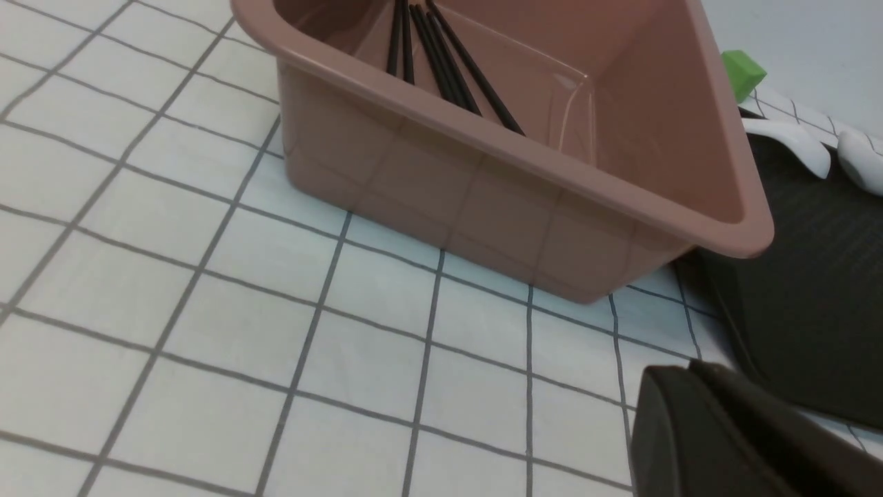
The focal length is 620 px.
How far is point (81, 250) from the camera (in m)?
0.232
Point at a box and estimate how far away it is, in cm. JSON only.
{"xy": [483, 172], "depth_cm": 24.6}
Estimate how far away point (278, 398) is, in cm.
22.2
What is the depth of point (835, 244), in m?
0.447
